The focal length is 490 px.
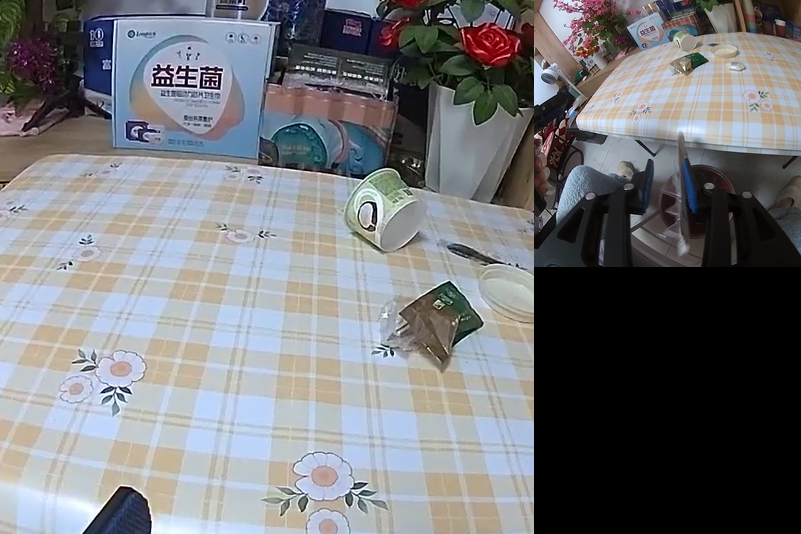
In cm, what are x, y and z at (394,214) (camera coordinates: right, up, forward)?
(13.0, 5.6, 49.4)

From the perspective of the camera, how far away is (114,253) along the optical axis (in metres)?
0.49

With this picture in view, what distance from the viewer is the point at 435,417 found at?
1.104 ft

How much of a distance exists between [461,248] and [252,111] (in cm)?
41.6

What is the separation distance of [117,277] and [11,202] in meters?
0.26

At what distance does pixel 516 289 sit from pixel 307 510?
14.74 inches

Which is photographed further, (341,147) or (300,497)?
(341,147)

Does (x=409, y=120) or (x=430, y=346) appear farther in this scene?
(x=409, y=120)

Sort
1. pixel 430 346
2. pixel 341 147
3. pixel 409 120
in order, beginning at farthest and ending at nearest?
pixel 409 120, pixel 341 147, pixel 430 346

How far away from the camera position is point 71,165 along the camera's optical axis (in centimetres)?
69.8

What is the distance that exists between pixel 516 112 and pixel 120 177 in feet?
1.78

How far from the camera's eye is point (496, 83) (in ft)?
2.02

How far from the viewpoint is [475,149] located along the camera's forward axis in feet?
2.29

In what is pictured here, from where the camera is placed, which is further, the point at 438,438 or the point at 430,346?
the point at 430,346

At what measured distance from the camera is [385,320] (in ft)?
1.41

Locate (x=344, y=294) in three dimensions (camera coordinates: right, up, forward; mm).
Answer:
(73, -25, 462)

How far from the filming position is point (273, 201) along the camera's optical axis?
621 mm

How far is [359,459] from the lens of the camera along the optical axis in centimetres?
30.2

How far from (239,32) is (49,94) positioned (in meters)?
0.49

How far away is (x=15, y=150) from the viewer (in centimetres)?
85.6

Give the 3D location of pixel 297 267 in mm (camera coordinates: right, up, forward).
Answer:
(30, 0, 497)

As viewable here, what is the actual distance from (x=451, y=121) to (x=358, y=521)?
0.62 m

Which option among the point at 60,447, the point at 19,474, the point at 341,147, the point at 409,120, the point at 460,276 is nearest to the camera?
the point at 19,474
